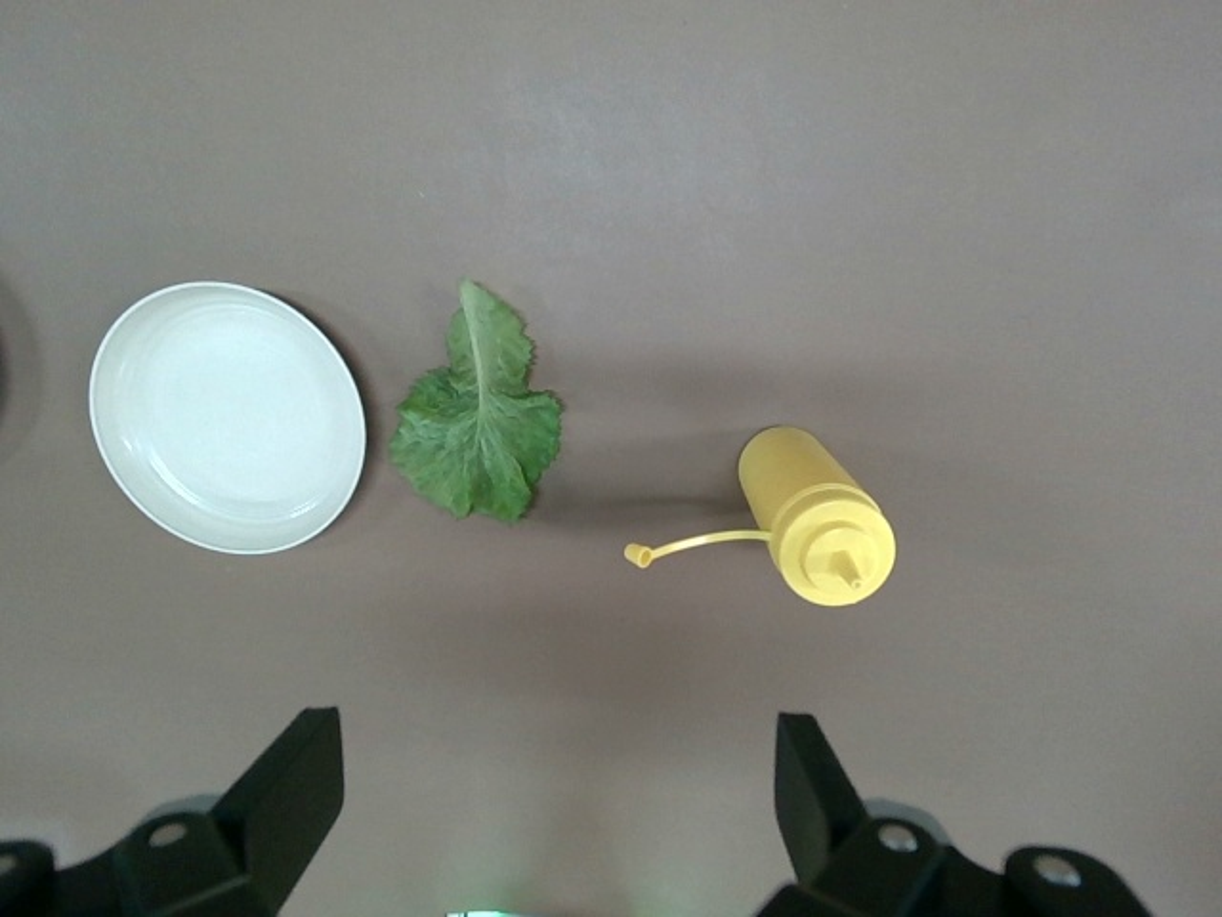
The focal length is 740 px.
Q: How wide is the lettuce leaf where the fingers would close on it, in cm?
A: 11.1
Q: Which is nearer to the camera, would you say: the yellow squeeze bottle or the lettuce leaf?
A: yellow squeeze bottle
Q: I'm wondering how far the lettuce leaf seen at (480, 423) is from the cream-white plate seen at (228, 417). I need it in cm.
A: 19.2
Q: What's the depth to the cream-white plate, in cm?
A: 54.3
